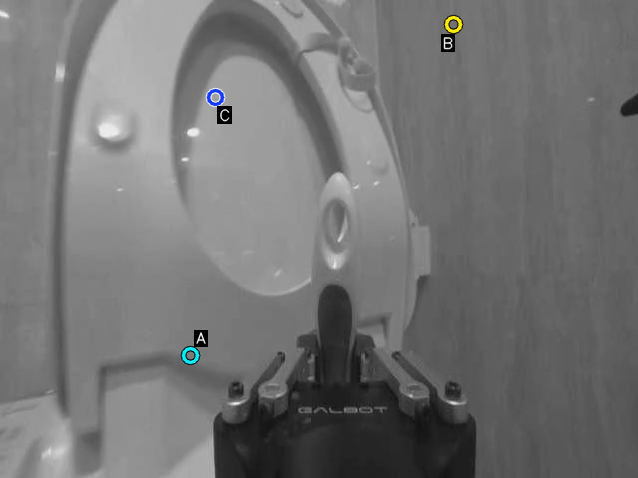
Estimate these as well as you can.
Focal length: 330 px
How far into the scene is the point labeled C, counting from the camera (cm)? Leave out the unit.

42.1

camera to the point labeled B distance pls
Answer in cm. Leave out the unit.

73.2

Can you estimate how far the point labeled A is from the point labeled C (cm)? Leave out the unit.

25.0

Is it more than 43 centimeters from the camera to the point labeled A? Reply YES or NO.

NO

